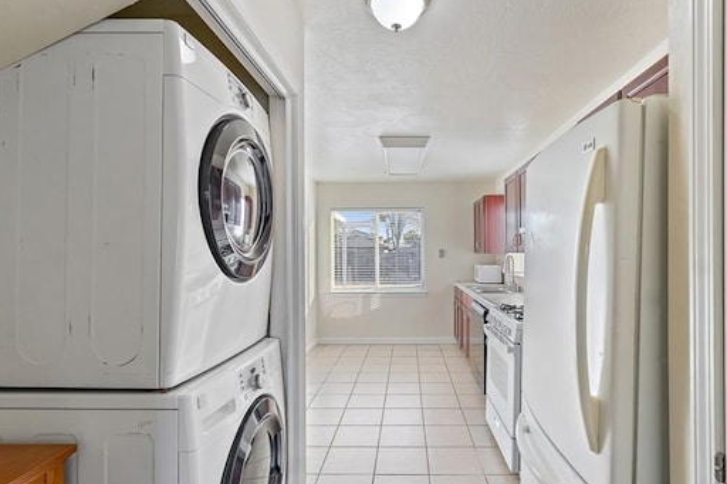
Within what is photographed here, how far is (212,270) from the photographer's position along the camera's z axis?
1.07 metres

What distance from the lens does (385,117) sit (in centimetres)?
302

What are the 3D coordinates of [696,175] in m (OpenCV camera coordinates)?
(0.73, -0.15, 0.79)

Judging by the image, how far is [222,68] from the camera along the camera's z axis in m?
1.19

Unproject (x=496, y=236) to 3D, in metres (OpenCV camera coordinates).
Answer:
(1.58, -0.06, 4.45)

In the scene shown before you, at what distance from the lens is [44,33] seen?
0.98 meters

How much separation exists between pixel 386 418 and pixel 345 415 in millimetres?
345

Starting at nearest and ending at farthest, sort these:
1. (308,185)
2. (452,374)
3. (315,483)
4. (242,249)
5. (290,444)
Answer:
1. (242,249)
2. (290,444)
3. (315,483)
4. (452,374)
5. (308,185)

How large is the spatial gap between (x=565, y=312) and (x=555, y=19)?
4.58 feet

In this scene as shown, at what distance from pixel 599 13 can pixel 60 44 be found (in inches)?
77.2

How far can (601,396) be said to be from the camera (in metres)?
0.92

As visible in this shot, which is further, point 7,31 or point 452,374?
point 452,374

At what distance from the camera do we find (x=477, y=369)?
3.40 metres

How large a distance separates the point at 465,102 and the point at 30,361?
2.63 metres

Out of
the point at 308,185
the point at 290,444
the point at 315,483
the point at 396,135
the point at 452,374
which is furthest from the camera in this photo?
the point at 308,185

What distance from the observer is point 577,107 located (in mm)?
2764

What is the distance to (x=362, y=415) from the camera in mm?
3100

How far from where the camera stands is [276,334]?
158cm

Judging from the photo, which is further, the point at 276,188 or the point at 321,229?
the point at 321,229

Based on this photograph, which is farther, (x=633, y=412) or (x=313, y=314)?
(x=313, y=314)

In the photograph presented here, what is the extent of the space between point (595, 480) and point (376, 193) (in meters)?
4.94

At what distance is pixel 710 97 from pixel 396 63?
1.65 meters

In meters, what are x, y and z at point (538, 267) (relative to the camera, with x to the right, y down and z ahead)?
(0.63, 0.09, 1.33)
